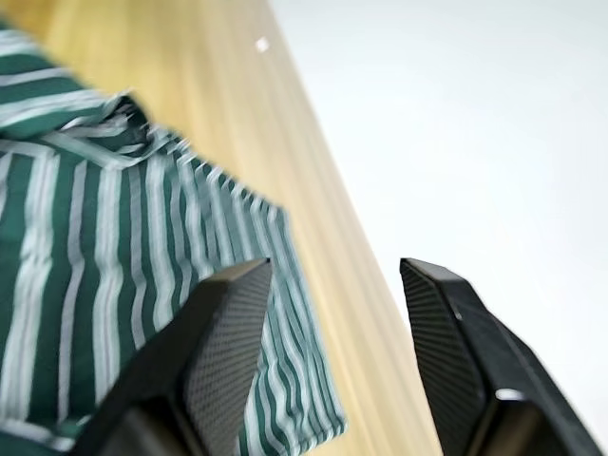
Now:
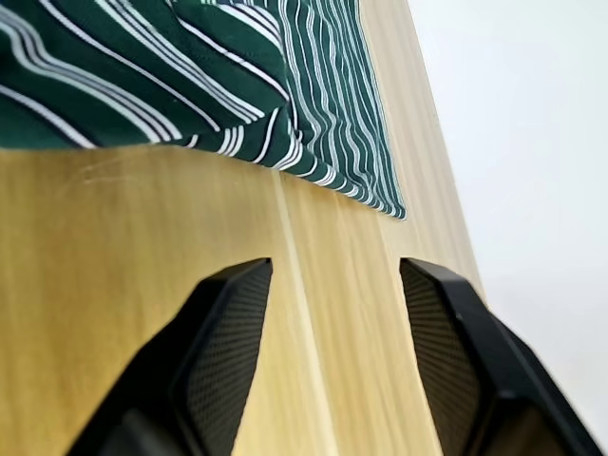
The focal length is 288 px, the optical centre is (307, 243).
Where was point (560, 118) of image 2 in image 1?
[470, 276]
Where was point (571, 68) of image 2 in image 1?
[465, 237]
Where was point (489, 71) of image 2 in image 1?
[402, 241]
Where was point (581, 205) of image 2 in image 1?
hidden
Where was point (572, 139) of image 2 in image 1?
[485, 293]
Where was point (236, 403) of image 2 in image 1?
on the gripper
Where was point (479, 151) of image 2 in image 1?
hidden
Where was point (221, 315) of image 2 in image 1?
on the gripper
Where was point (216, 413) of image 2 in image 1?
on the gripper
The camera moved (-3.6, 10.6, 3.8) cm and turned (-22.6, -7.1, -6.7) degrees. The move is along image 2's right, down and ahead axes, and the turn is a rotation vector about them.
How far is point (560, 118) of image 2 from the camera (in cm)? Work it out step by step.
Same point in image 1: (470, 276)
Lens distortion: small
With the camera's turn undone = (470, 276) rotated by (22.6, 7.1, 6.7) degrees = (527, 182)
Parallax in y = 182 - 118 = 64 px
Pixels from centre = 182 - 243 = -61 px
Depth = (focal length × move down - pixels from centre × move ahead) / parallax = (288 × 10.6 - (-61) × 3.8) / 64 = (3052.8 - (-231.8)) / 64 = 3284.6 / 64 = 51.3 cm
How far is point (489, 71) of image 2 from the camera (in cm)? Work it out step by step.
Same point in image 1: (402, 241)
Lens distortion: small
With the camera's turn undone = (402, 241) rotated by (22.6, 7.1, 6.7) degrees = (460, 133)
Parallax in y = 133 - 71 = 62 px
Pixels from centre = 133 - 243 = -110 px
Depth = (focal length × move down - pixels from centre × move ahead) / parallax = (288 × 10.6 - (-110) × 3.8) / 62 = (3052.8 - (-418)) / 62 = 3470.8 / 62 = 56.0 cm
